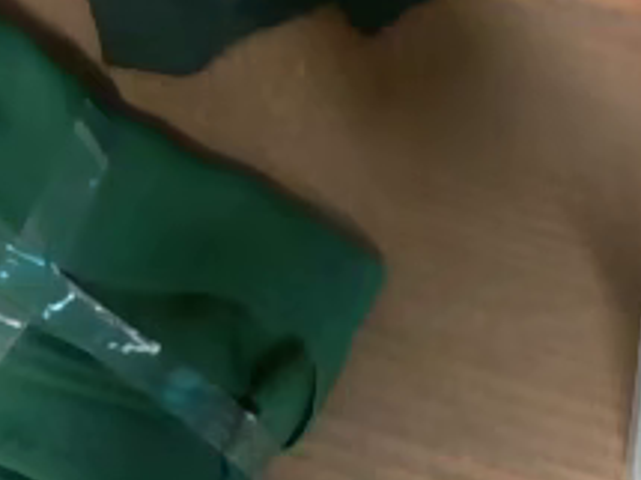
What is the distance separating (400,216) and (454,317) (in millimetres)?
37

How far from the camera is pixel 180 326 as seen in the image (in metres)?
0.26

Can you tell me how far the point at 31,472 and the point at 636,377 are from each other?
183 mm

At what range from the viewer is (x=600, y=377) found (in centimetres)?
30.2

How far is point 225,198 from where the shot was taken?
0.919 ft

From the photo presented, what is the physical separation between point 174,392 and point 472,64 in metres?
0.15

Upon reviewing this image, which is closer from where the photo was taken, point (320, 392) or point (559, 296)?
point (320, 392)

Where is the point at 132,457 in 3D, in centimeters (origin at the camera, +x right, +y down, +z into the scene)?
(-4.5, 5.3, 24.0)

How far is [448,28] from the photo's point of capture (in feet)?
1.08

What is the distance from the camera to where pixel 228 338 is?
256 mm

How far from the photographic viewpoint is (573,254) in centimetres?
31.2

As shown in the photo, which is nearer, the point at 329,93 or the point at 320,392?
the point at 320,392

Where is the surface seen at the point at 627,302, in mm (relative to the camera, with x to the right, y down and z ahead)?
(101, 20, 310)

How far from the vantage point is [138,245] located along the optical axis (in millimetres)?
262

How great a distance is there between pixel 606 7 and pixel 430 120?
8.0 centimetres

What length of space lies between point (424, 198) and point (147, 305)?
0.10 metres

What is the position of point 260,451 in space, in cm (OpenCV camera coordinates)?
(-1.5, 5.5, 25.4)

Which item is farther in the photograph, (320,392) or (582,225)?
(582,225)

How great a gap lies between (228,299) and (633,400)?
13.5cm

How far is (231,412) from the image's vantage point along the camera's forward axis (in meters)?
0.25

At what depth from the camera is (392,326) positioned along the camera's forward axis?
0.30 metres
